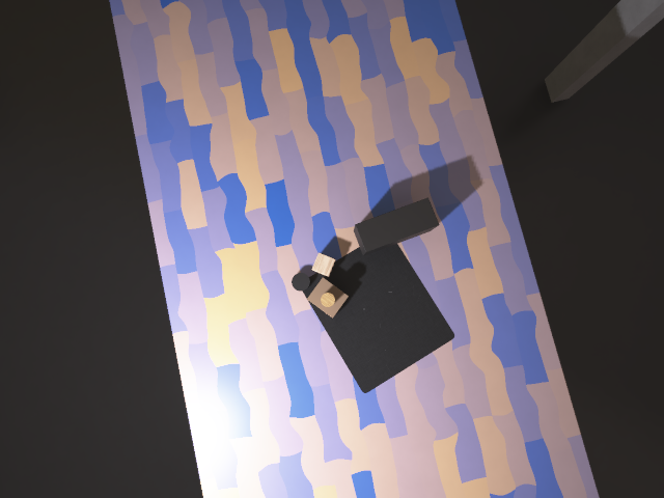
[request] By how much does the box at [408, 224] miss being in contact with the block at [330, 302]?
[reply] approx. 9.6 centimetres
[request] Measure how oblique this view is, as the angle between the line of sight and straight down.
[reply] approx. 6 degrees
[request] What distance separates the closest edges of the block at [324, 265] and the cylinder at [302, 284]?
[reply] approx. 1.7 centimetres
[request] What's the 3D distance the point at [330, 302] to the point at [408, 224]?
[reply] approx. 23.7 centimetres
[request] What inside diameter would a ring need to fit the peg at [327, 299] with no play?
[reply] approx. 3.1 centimetres
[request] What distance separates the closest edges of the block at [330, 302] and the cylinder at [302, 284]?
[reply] approx. 1.4 centimetres
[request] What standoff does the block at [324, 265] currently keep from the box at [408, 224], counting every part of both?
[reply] approx. 6.4 centimetres
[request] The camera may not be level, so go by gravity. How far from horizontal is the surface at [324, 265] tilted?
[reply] approx. 0 degrees
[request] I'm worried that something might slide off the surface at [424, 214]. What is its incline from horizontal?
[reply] approx. 0 degrees
